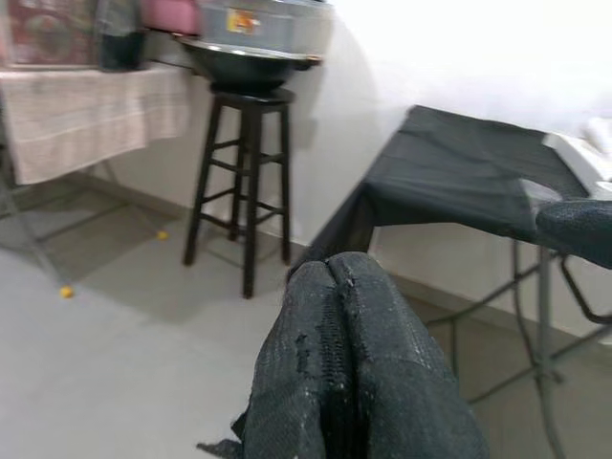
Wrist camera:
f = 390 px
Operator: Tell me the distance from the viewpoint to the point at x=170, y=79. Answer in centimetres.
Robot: 112.5 centimetres
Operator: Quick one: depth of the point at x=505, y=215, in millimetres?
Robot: 490 millimetres
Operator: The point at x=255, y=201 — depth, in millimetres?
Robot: 1183 millimetres
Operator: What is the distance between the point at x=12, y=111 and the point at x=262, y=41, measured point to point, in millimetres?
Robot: 582 millimetres
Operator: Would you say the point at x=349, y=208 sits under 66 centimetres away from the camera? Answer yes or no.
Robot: yes
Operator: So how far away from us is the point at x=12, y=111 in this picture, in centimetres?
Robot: 78.3 centimetres
